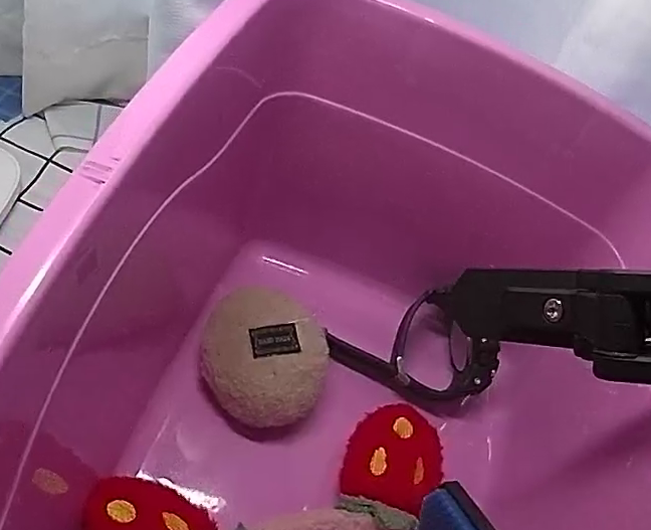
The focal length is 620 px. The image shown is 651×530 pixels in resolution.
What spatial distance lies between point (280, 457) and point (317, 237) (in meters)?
0.14

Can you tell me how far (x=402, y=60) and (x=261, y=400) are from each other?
0.594 ft

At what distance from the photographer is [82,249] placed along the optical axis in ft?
0.53

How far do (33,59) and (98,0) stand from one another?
66 millimetres

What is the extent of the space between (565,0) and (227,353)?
10.35 inches

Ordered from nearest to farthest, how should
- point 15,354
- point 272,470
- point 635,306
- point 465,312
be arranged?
point 635,306
point 15,354
point 465,312
point 272,470

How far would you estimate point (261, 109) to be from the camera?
0.991ft

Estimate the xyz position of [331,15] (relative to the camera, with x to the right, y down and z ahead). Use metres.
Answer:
(0.007, -0.118, 0.277)

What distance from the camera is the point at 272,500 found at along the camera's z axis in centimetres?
30.5

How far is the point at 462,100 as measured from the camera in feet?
0.97

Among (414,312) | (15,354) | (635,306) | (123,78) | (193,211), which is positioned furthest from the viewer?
(123,78)

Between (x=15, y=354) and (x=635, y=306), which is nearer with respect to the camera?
(x=635, y=306)

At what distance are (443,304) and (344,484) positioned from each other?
0.435 ft

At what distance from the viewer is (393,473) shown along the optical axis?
0.981ft

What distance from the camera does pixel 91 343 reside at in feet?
0.63

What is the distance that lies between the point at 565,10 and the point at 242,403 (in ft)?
0.89

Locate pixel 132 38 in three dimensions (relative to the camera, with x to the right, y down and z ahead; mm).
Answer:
(-124, -156, 384)

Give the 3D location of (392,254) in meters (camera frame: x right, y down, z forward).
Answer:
(0.041, -0.006, 0.376)

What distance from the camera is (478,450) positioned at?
360 millimetres

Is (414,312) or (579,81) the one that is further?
(414,312)

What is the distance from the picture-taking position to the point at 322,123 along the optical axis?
0.32m

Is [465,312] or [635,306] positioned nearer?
[635,306]

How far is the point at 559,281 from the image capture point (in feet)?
0.47
